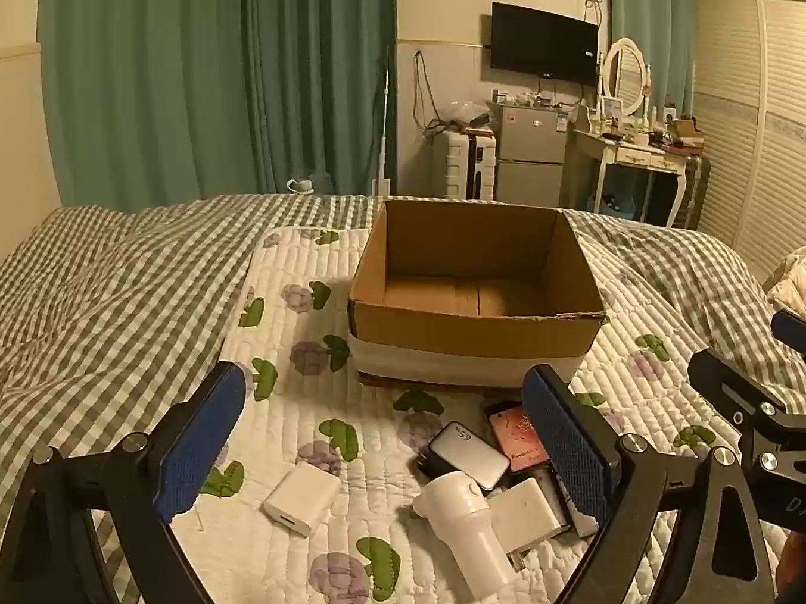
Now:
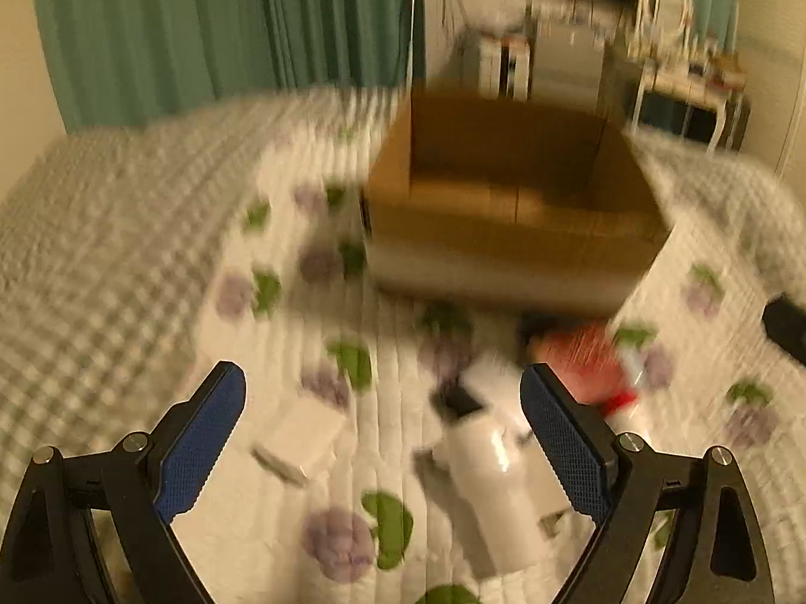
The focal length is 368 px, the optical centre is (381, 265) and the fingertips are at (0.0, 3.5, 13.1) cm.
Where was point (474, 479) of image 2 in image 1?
[449, 523]
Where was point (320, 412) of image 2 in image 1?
[317, 475]
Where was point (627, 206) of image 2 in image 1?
[574, 295]
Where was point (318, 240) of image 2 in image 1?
[307, 335]
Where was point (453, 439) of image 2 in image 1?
[429, 491]
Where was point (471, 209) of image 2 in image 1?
[439, 306]
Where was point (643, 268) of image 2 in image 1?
[582, 349]
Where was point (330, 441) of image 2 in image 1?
[327, 500]
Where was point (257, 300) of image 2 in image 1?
[256, 383]
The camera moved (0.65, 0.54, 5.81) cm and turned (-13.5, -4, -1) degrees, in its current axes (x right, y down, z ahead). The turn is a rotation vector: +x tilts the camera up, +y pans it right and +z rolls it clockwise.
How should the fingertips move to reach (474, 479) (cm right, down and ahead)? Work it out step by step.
Match in image 1: (449, 523)
Lens distortion: too large to triangulate
Estimated depth ≈ 16.4 cm
Right of the camera ≈ 4.8 cm
Down from the camera ≈ 11.2 cm
Offset = (right, down, depth) - fingertips = (4.8, 11.2, 16.4) - (0.0, 3.5, 13.1) = (4.8, 7.7, 3.3) cm
If I closed now, would that point be between the fingertips? no
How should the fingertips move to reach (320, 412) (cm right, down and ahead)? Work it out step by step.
Match in image 1: (317, 475)
Lens distortion: too large to triangulate
Estimated depth ≈ 21.7 cm
Right of the camera ≈ -3.9 cm
Down from the camera ≈ 9.3 cm
Offset = (right, down, depth) - fingertips = (-3.9, 9.3, 21.7) - (0.0, 3.5, 13.1) = (-3.9, 5.8, 8.6) cm
If I closed now, would that point be between the fingertips? no
